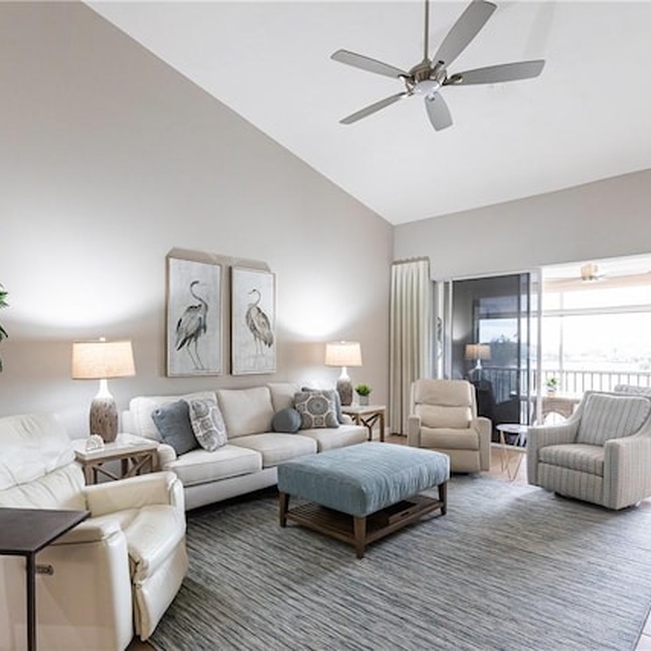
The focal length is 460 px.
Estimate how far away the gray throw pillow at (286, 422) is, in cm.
441.4
